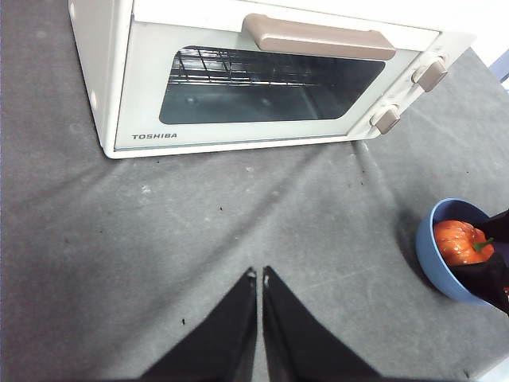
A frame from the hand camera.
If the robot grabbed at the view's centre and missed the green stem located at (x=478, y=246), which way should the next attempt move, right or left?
right
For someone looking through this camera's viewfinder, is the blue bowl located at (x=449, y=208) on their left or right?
right
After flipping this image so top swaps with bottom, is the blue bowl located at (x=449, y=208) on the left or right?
right
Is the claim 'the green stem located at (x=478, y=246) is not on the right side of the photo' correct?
no
